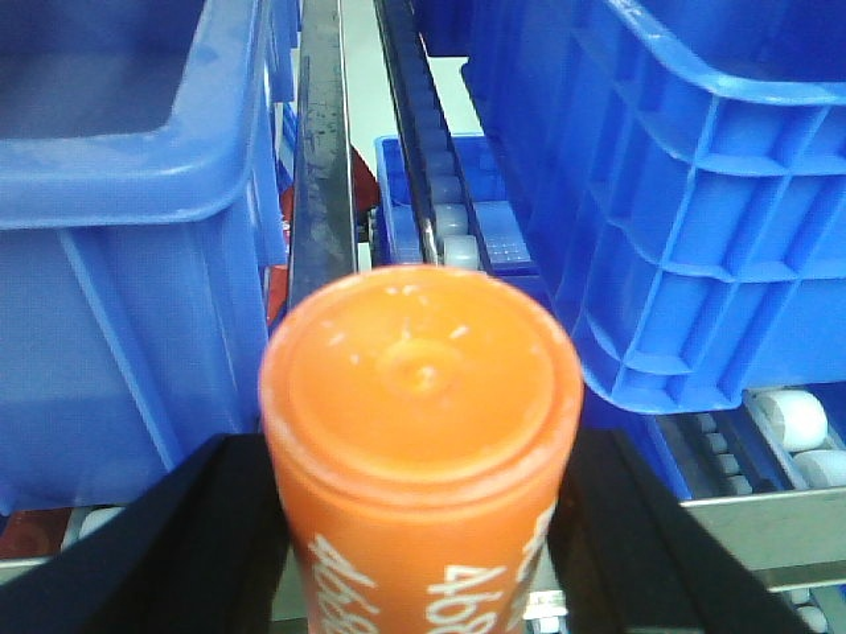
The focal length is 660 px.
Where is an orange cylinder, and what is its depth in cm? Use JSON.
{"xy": [421, 383], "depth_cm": 8.5}
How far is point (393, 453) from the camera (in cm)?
7.9
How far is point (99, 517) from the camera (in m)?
0.279
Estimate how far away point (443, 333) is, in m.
0.092
